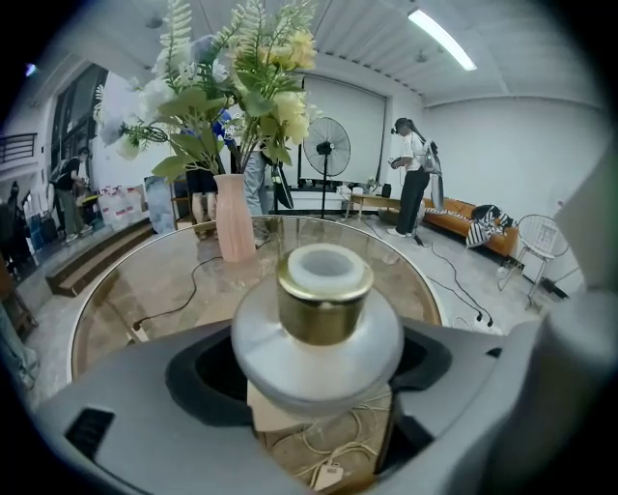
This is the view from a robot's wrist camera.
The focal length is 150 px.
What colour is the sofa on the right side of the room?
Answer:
Orange-brown
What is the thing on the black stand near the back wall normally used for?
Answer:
It is a fan, normally used to blow air around and keep people cool.
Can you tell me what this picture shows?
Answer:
A wide-angle view from a gripper holding a pale, rounded object with a gold-coloured collar by a round glass table with flowers on it, in a white-walled room with several people in the background.
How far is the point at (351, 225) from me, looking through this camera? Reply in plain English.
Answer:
2.02 metres or so.
